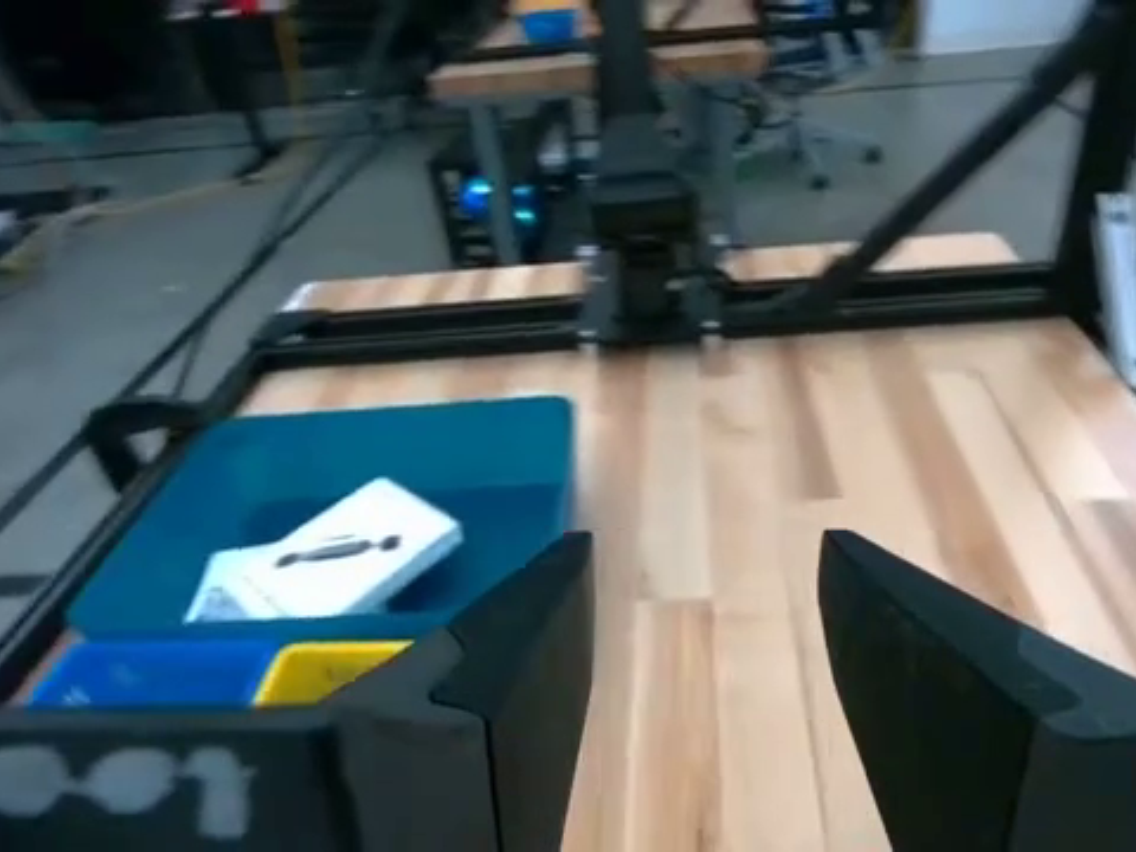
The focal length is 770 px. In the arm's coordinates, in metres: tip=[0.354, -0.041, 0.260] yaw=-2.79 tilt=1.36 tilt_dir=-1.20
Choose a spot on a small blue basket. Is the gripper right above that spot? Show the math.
Small blue basket: at (110, 673)
Where the gripper would land: below the picture
Error right in the picture ≈ -0.301 m
Error up in the picture ≈ 0.179 m
Picture right, in the arm's axes = (cos(yaw), sin(yaw)) = (cos(-2.79), sin(-2.79)) = (-0.939, -0.344)
Picture up, in the arm's axes = (-sin(yaw), cos(yaw)) = (0.344, -0.939)
Move = error right × picture right + error up × picture up = -0.301 × (-0.939, -0.344) + 0.179 × (0.344, -0.939) = (0.344, -0.065) m
Goal = tip + move = (0.354, -0.041) + (0.344, -0.065) = (0.698, -0.106) m
Length of the move = √(0.344² + (-0.065)²) = 0.350 m
Lined up (within 0.02 m)? 0.350 ≥ 0.02, so no
